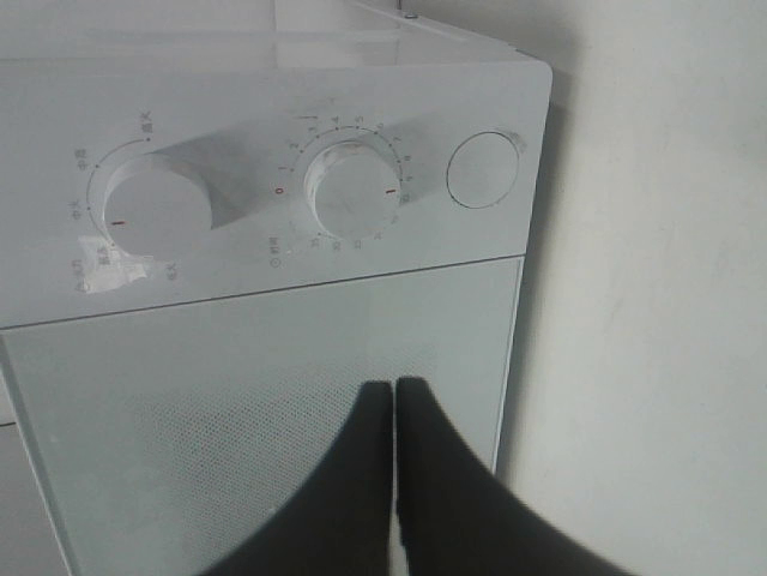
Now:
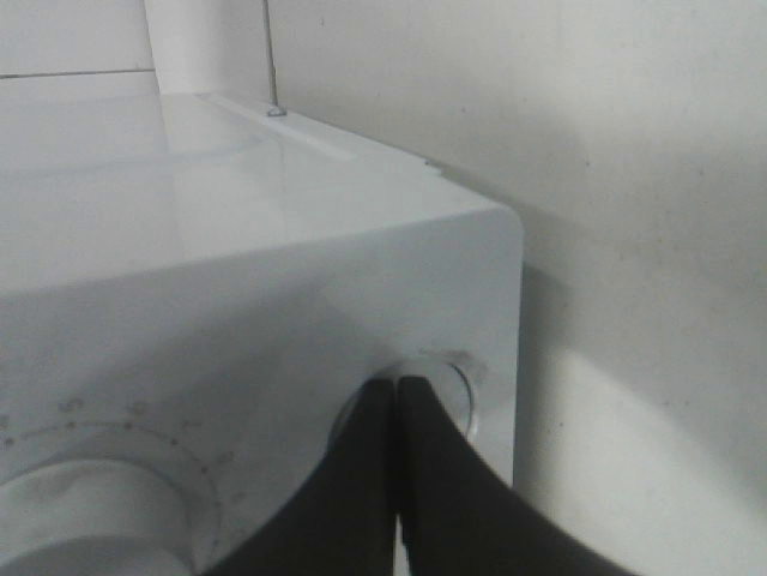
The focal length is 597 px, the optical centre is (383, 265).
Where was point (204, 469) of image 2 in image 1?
[399, 161]
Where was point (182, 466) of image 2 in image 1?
[392, 157]
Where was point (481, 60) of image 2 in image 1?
out of view
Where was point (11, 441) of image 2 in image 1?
[337, 128]
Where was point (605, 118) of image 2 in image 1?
[600, 22]
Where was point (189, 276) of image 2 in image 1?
[407, 72]
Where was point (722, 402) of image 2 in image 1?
[627, 153]
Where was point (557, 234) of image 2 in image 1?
[572, 85]
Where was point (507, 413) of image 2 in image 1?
[533, 172]
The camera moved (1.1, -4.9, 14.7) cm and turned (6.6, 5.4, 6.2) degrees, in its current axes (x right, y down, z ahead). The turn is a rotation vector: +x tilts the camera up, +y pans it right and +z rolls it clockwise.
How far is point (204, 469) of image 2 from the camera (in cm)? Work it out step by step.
Same point in image 1: (399, 161)
Lens distortion: small
Corrected for the turn = (399, 161) rotated by (-6.6, -5.4, -6.2) degrees = (335, 232)
Parallax in y = 232 - 469 = -237 px
Pixels from centre = 232 - 265 = -33 px
Depth = (focal length * move down - pixels from centre * move ahead) / parallax = (597 * (-4.9) - (-33) * 14.7) / (-237) = (-2925.3 - (-485.1)) / (-237) = -2440.2 / (-237) = 10.3 cm
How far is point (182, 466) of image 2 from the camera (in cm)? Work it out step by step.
Same point in image 1: (392, 157)
Lens distortion: small
Corrected for the turn = (392, 157) rotated by (-6.6, -5.4, -6.2) degrees = (328, 229)
Parallax in y = 229 - 466 = -237 px
Pixels from centre = 229 - 265 = -36 px
Depth = (focal length * move down - pixels from centre * move ahead) / parallax = (597 * (-4.9) - (-36) * 14.7) / (-237) = (-2925.3 - (-529.2)) / (-237) = -2396.1 / (-237) = 10.1 cm
